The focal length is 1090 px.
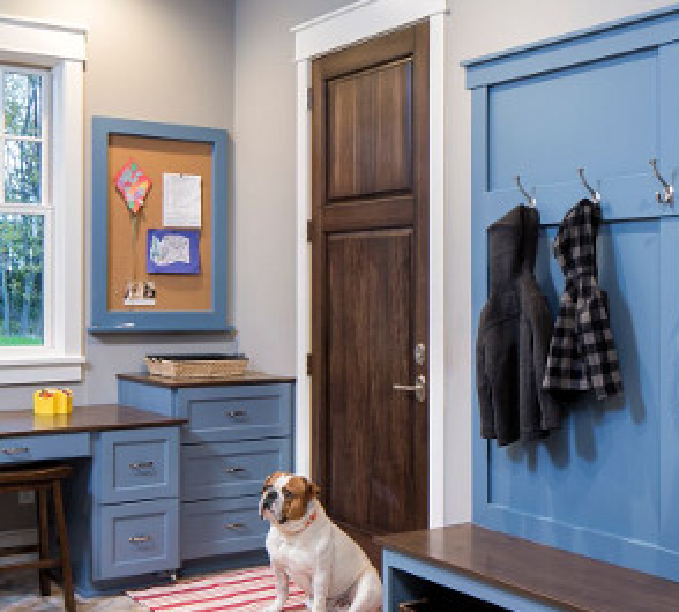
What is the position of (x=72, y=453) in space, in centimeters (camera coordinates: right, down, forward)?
(-110, 61, 443)

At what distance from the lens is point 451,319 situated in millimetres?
4309

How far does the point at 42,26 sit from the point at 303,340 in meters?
1.87

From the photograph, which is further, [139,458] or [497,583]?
[139,458]

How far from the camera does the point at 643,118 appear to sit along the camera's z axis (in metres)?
3.35

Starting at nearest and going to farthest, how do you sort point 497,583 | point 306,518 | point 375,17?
1. point 497,583
2. point 306,518
3. point 375,17

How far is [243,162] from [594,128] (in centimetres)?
253

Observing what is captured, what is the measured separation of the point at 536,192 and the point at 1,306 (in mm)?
2720

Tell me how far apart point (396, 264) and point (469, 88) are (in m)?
0.90

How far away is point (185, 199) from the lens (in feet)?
18.3

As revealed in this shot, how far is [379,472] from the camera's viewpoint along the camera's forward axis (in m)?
4.67

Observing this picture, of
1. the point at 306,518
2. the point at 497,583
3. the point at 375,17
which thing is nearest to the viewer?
the point at 497,583

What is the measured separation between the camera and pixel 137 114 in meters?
5.45

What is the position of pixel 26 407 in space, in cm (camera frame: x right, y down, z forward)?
(-147, 48, 509)

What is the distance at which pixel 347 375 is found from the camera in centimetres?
491

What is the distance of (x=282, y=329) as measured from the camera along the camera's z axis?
538 centimetres

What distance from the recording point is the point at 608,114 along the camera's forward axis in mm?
3462

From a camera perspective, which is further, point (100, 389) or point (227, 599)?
point (100, 389)

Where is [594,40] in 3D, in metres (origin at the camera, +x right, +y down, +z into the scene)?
(0.78, -0.80, 3.49)

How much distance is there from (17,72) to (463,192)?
232 cm

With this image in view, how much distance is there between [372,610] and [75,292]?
85.8 inches

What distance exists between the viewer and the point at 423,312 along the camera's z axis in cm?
447

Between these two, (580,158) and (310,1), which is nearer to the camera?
(580,158)
